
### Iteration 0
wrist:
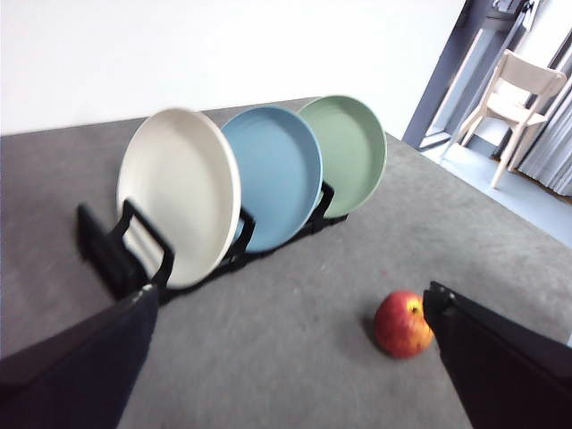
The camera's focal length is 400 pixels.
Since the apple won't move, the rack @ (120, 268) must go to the right in the image to meet it.

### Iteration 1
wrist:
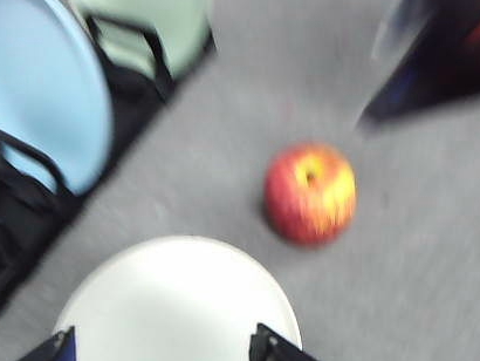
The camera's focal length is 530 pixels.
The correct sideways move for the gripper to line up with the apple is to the right.
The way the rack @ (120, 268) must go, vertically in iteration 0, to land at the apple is down.
